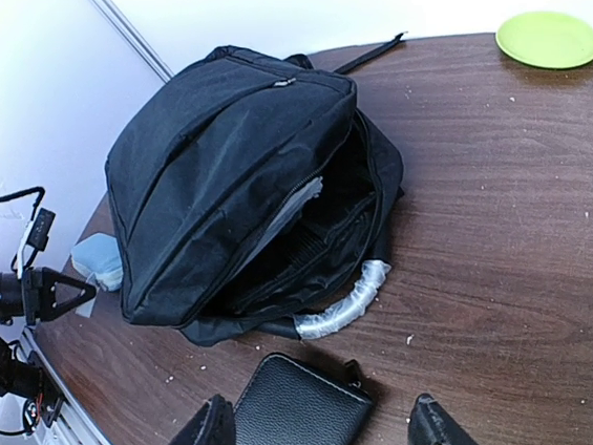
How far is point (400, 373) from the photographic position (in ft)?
0.85

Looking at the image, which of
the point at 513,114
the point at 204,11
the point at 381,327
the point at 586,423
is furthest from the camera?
the point at 204,11

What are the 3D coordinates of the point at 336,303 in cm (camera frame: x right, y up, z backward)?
(3.5, -7.2, -30.7)

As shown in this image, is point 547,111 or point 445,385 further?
point 547,111

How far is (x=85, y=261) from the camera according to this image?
0.46 meters

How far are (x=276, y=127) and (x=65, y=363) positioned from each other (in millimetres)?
540

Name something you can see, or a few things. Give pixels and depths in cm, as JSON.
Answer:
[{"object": "flat black case", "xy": [298, 420], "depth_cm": 24.7}]

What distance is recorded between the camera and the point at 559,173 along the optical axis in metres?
0.28

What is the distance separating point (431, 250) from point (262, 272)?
0.525 feet

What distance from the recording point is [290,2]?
0.56 m

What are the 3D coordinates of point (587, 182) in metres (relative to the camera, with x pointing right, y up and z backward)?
(0.273, 0.039, -0.255)

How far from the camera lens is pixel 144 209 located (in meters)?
0.33

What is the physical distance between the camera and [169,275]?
0.826ft

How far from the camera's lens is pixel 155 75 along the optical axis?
33.97 inches

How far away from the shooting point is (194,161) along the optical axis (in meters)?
0.31

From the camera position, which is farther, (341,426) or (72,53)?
(72,53)

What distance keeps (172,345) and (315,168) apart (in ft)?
0.94

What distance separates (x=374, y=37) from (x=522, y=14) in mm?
260
